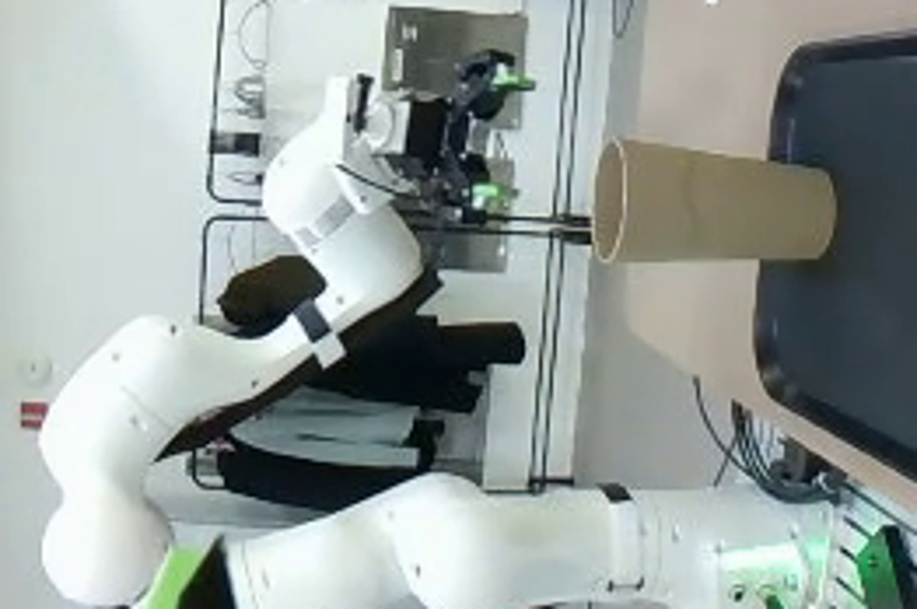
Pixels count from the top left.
From one end to the other, the tall tapered tan-brown matte tumbler @ (670, 208) is roughly 17 cm.
The real-world width of the tall tapered tan-brown matte tumbler @ (670, 208) is close to 7 cm.
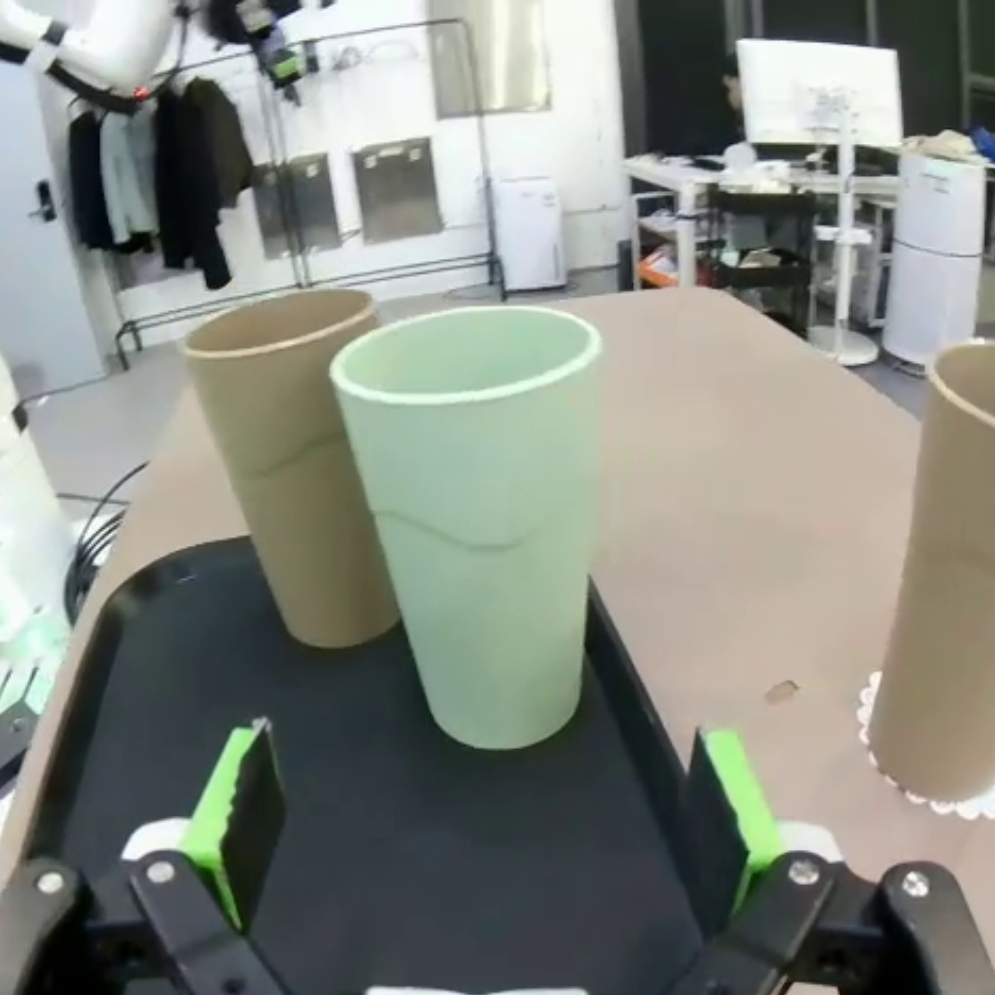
From one end to the other, the mint cup @ (470, 409) is roughly 17 cm.
The real-world width of the mint cup @ (470, 409) is close to 7 cm.
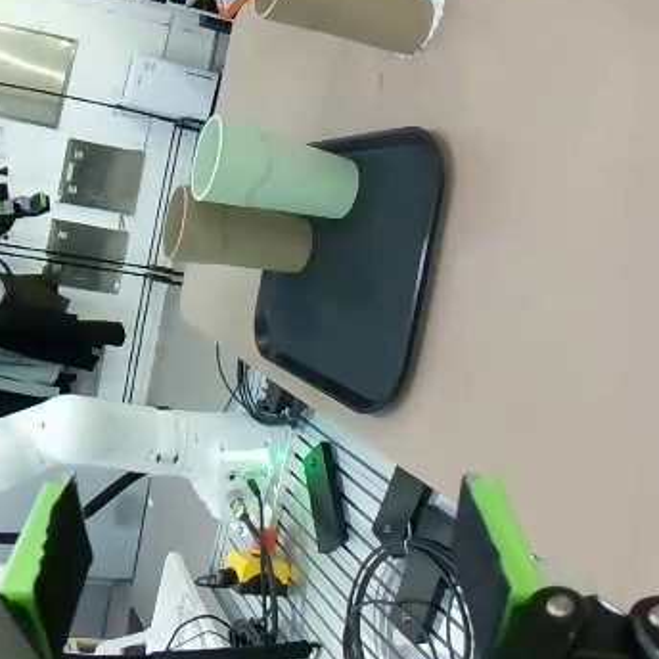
From one end to the other, the cup @ (244, 165) is roughly 17 cm.
The real-world width of the cup @ (244, 165) is close to 7 cm.
